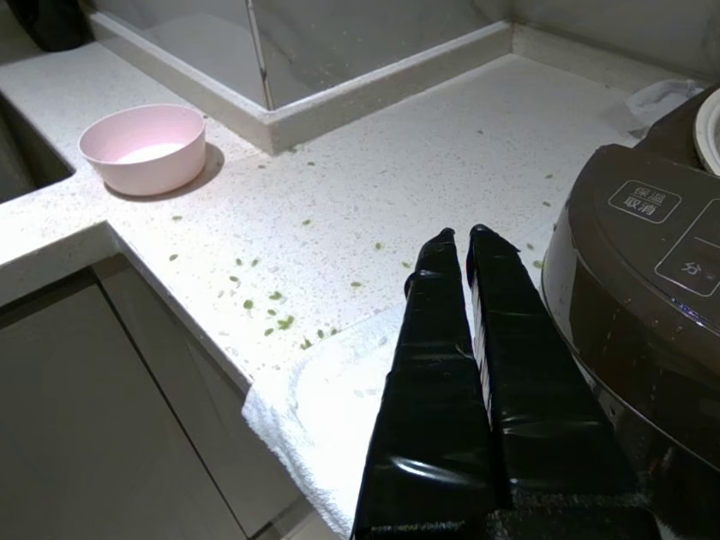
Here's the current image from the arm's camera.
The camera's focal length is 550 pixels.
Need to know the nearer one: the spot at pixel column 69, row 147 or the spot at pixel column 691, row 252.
The spot at pixel column 691, row 252

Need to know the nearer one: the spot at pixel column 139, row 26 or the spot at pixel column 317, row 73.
The spot at pixel column 317, row 73

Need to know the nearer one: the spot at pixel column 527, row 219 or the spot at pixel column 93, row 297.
The spot at pixel column 527, row 219

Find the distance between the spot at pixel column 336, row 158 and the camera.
Approximately 24.0 inches

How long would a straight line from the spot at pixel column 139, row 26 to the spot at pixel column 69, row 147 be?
Approximately 8.5 inches

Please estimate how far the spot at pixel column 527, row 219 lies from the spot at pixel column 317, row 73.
Approximately 11.5 inches

